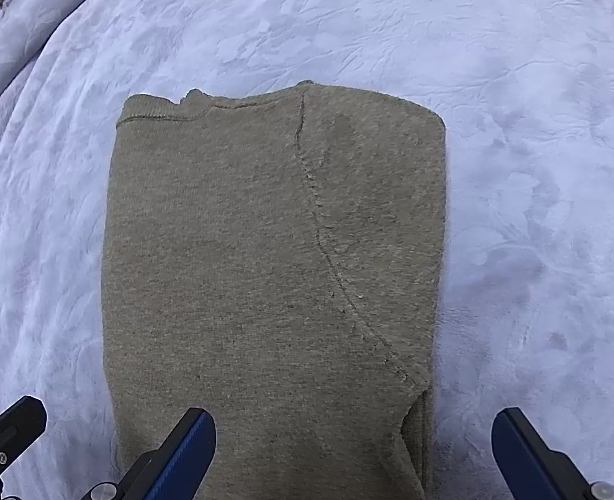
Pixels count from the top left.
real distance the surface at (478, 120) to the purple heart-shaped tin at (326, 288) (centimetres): Not in this picture
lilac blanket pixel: (609, 196)
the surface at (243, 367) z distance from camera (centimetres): 20.5
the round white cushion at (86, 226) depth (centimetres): No round white cushion visible
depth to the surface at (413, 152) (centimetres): 21.3
